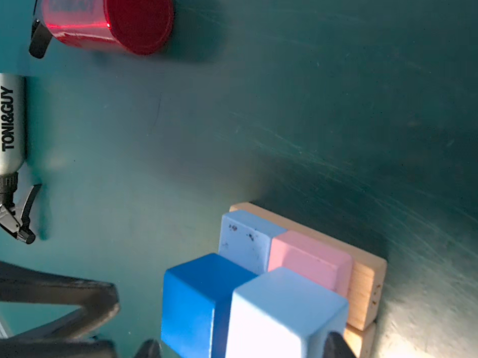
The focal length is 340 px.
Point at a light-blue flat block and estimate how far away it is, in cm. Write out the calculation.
Pixel: (245, 239)
Edge pixels: (235, 263), (258, 216)
Size in pixels = √((258 − 235)² + (263 − 216)²) = 52 px
Real size ≈ 2.2 cm
Distance from the camera = focal length × real size / size in pixels = 340 × 2.2 / 52 = 14.4 cm
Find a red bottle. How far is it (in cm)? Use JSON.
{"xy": [106, 9], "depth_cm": 18.7}
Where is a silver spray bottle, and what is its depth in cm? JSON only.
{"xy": [2, 125], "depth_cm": 39.4}
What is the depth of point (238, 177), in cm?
18.9
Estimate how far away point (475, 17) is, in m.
0.114
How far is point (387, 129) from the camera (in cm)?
13.4
